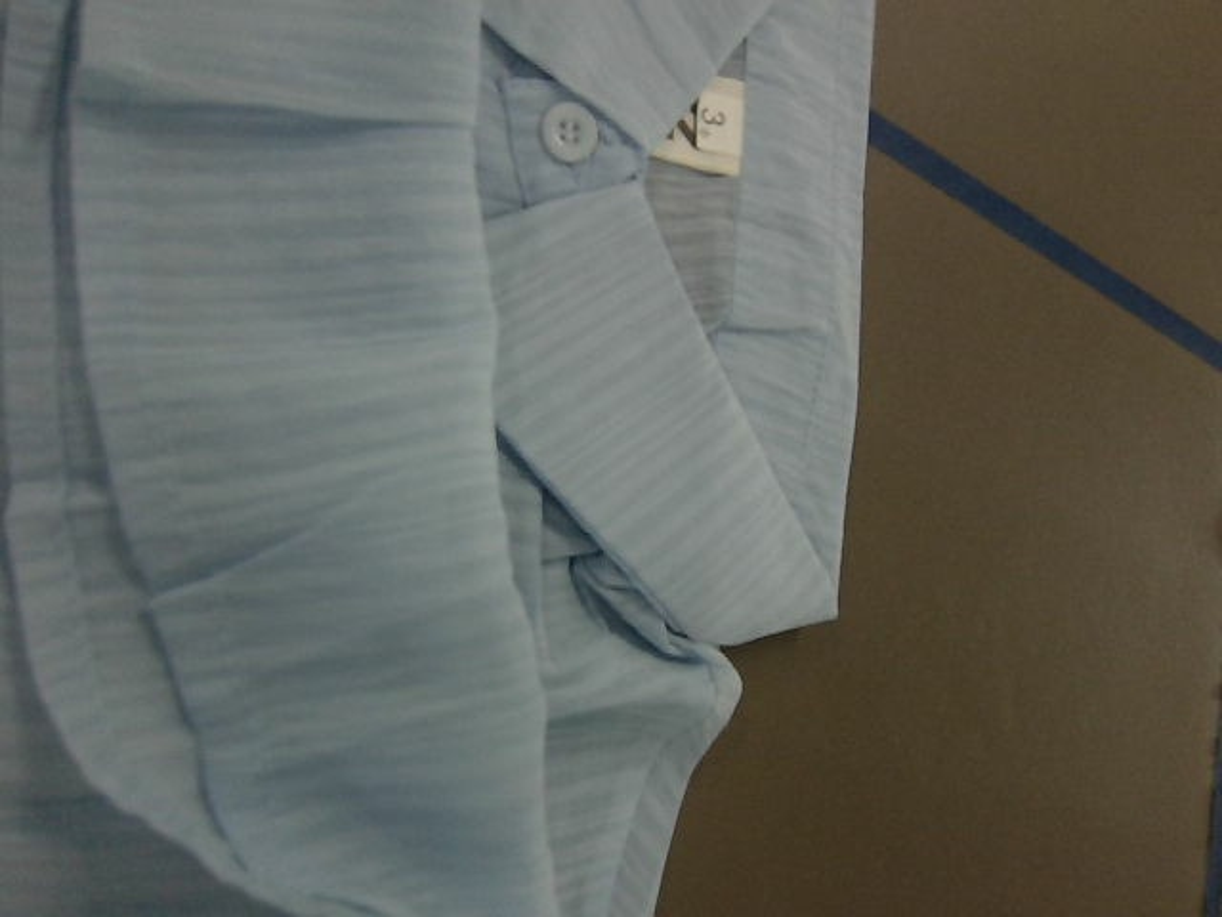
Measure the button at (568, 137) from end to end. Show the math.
Actual size ≈ 1.3 cm
Opposite edges: (568, 102), (568, 163)
Size in the image = 163 − 102 = 61 px
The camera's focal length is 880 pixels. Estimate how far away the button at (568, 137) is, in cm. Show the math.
Distance from the camera = focal length × actual size / size in the image = 880 × 1.3 / 61 = 18.8 cm
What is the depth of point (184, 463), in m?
0.140
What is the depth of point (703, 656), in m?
0.188
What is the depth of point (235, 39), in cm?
14.7
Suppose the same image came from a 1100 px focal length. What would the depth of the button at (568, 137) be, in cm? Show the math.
Distance from the camera = focal length × actual size / size in the image = 1100 × 1.3 / 61 = 23.4 cm
